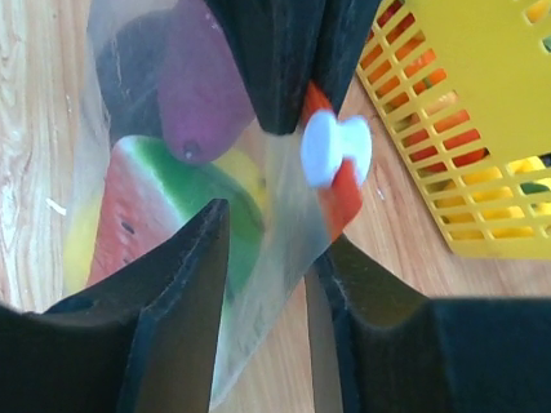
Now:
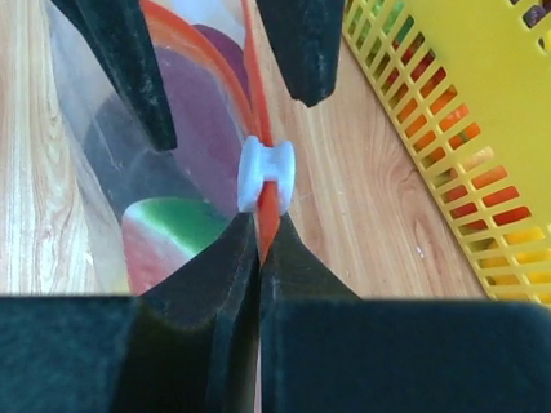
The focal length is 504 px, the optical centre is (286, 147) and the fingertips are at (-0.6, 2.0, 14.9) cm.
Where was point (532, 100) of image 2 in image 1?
[500, 45]
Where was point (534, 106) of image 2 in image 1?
[502, 51]
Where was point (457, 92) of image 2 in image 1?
[425, 38]
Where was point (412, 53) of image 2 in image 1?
[381, 1]
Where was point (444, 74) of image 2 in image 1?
[413, 20]
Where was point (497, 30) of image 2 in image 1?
out of view
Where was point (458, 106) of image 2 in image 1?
[425, 52]
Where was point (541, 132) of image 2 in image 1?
[506, 76]
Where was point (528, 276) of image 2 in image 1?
[482, 214]
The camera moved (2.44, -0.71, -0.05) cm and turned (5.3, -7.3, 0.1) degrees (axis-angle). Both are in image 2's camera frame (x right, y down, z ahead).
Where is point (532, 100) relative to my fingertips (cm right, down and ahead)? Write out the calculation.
Match in image 1: (500, 45)
Lens distortion: small
With the camera's turn undone = (500, 45) rotated by (-5.3, 7.3, -0.1) degrees = (576, 87)
Parallax in x = 576 − 532 = 44 px
Pixels from centre = 576 − 286 = 290 px
Depth = (focal length × move right − pixels from centre × move ahead) / parallax = (504 × 2.44 − 290 × (-0.05)) / 44 = (1229.76 − (-14.5)) / 44 = 1244.26 / 44 = 28.3 cm
Right of the camera ≈ 13.9 cm
Down from the camera ≈ -2.7 cm
From the fingertips = (right, down, depth) − fingertips = (13.9, -2.7, 28.3) − (-0.6, 2.0, 14.9) = (14.5, -4.7, 13.4) cm
Between the fingers? no
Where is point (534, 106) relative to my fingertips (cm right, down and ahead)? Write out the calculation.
Match in image 1: (502, 51)
Lens distortion: small
With the camera's turn undone = (502, 51) rotated by (-5.3, 7.3, -0.1) degrees = (579, 94)
Parallax in x = 579 − 534 = 45 px
Pixels from centre = 579 − 286 = 293 px
Depth = (focal length × move right − pixels from centre × move ahead) / parallax = (504 × 2.44 − 293 × (-0.05)) / 45 = (1229.76 − (-14.65)) / 45 = 1244.41 / 45 = 27.7 cm
Right of the camera = (x − centre x) × depth / focal length = (534 − 286) × 27.7 / 504 = 13.6 cm
Down from the camera = (y − centre y) × depth / focal length = (106 − 147) × 27.7 / 504 = -2.3 cm
From the fingertips = (right, down, depth) − fingertips = (13.6, -2.3, 27.7) − (-0.6, 2.0, 14.9) = (14.2, -4.3, 12.8) cm
Between the fingers? no
